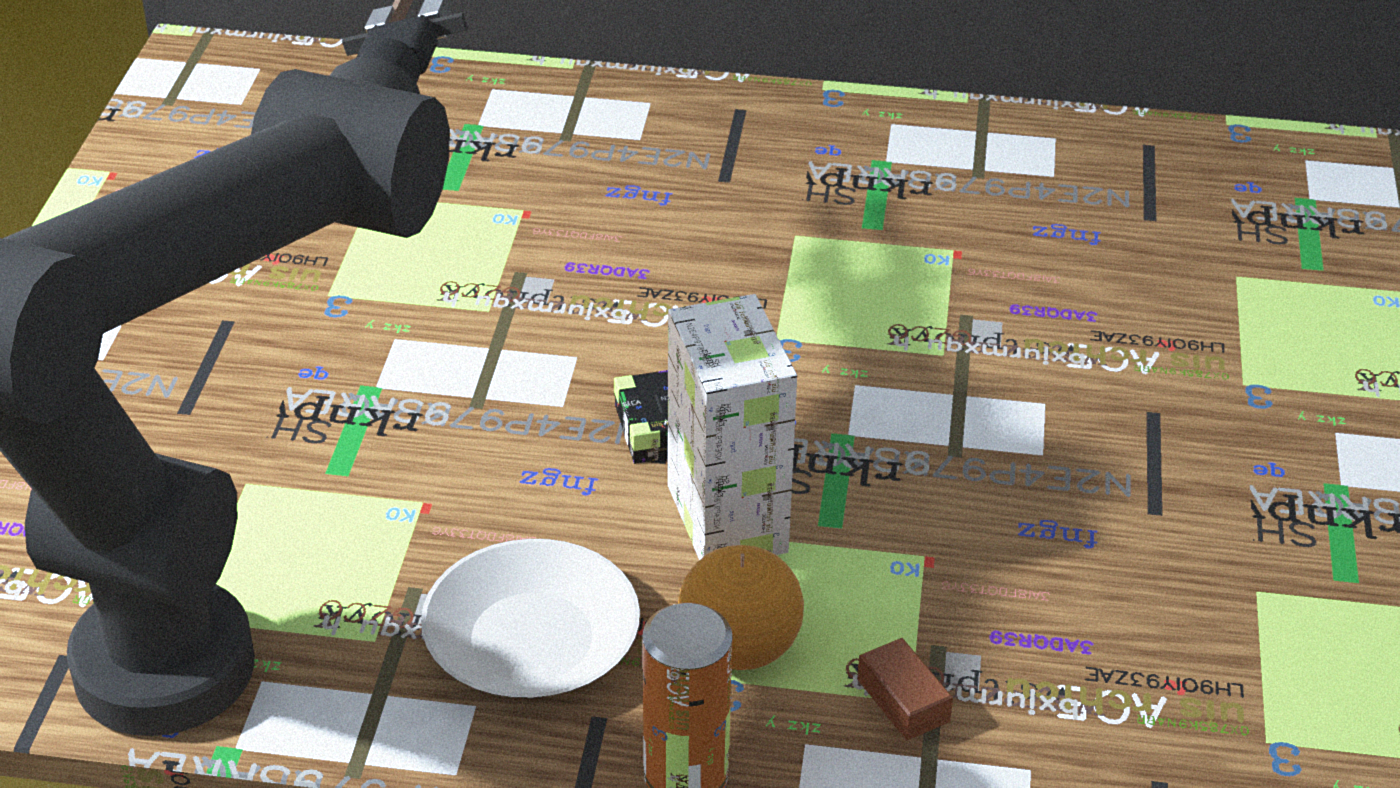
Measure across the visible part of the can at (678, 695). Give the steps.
Actual size: about 5.2 cm
Edge pixels: (643, 695), (730, 695)
Size in the image = 730 - 643 = 87 px
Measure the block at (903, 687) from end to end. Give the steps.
Actual size: about 6.5 cm
Edge pixels: (873, 649), (936, 727)
Size in the image = sqrt((936 - 873)^2 + (727 - 649)^2) = 100 px
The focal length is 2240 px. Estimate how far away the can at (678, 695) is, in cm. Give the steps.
Depth = focal length * actual size / size in the image = 2240 * 5.2 / 87 = 133.9 cm
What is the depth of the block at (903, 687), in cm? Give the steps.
Depth = focal length * actual size / size in the image = 2240 * 6.5 / 100 = 145.6 cm
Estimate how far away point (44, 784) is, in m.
2.176
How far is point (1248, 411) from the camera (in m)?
1.678
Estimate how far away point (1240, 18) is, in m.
1.918
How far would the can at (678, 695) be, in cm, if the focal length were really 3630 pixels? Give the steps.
Depth = focal length * actual size / size in the image = 3630 * 5.2 / 87 = 217.0 cm
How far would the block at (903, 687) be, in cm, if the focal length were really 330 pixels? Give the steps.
Depth = focal length * actual size / size in the image = 330 * 6.5 / 100 = 21.4 cm
